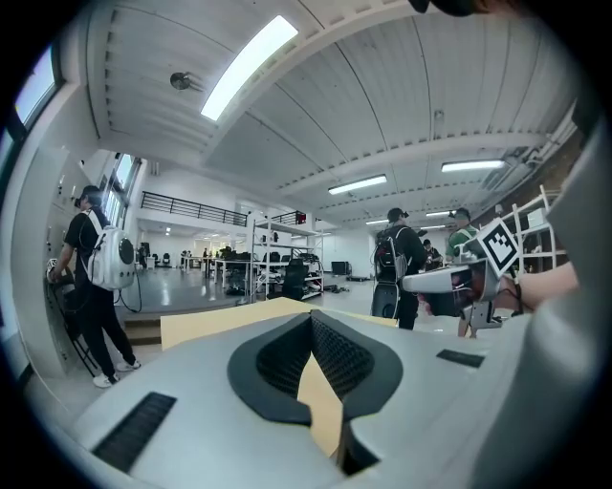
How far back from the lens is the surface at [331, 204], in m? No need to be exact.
4.3 m
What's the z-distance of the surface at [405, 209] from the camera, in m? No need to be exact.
4.5 m
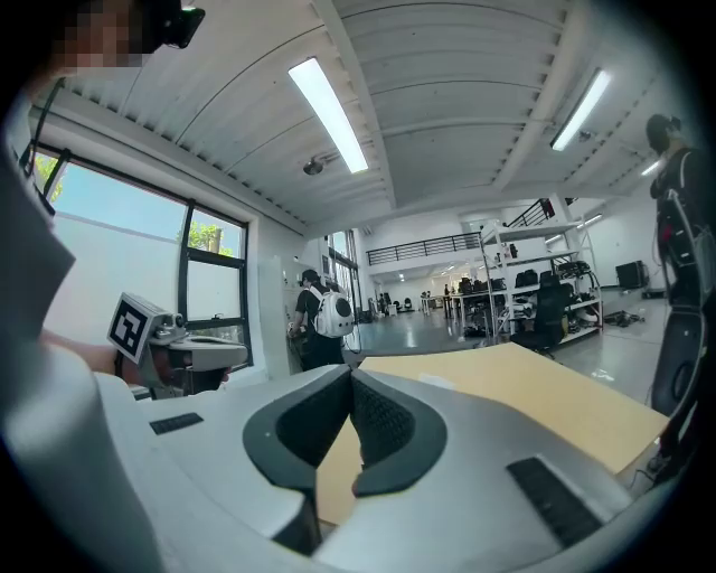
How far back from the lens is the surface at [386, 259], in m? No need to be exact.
5.0 m
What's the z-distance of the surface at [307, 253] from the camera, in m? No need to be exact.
3.3 m
